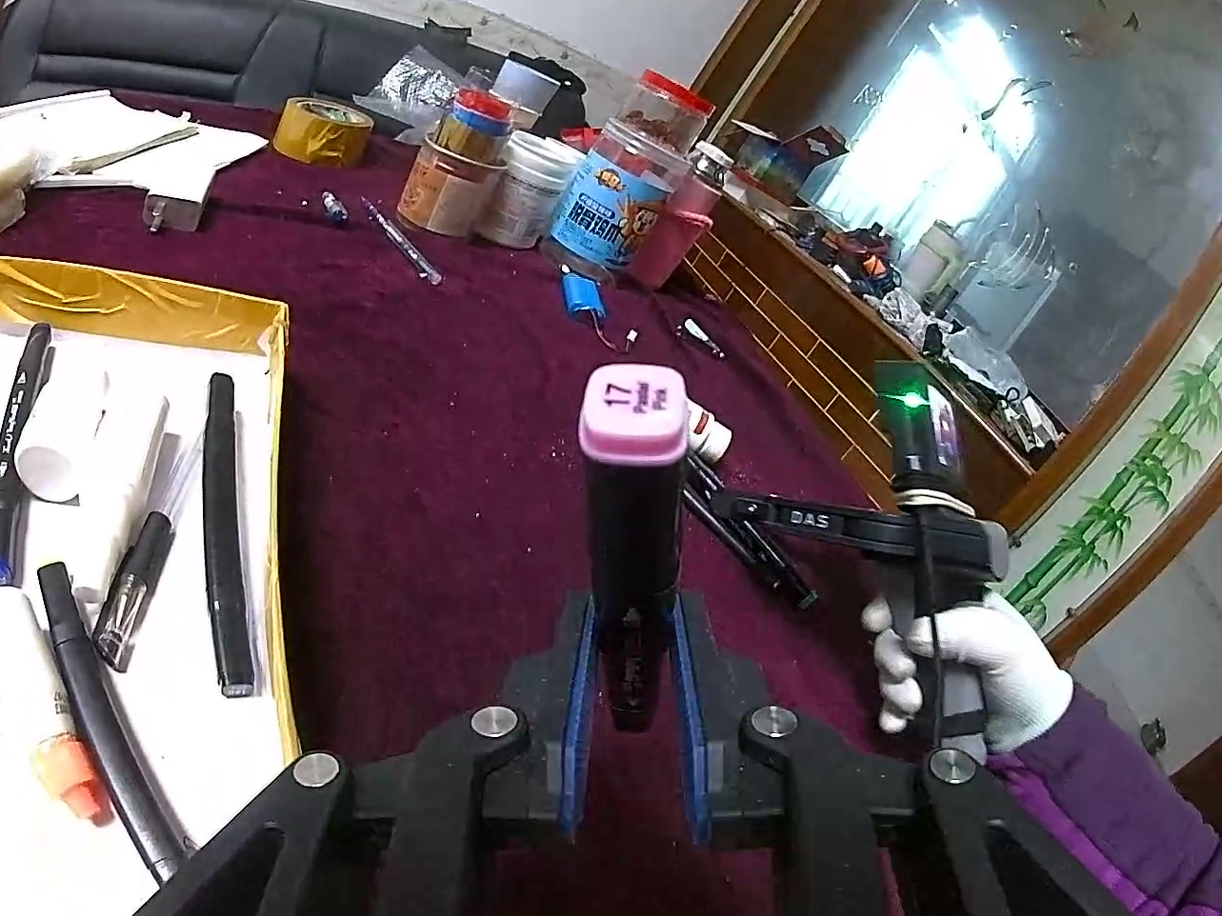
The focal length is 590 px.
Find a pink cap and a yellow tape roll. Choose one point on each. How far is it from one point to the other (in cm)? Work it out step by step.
Pink cap: at (636, 406), depth ≈ 7.9 cm
Yellow tape roll: at (318, 130), depth ≈ 47.2 cm
Offset across the image ≈ 46.0 cm
Depth offset = 47.2 - 7.9 = 39.3 cm
Straight-line distance = √(offset across the image² + depth offset²) = √(46.0² + 39.3²) = 60.5 cm
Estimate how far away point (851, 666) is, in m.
0.35
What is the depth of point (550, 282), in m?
0.55
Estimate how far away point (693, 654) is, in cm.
9.4
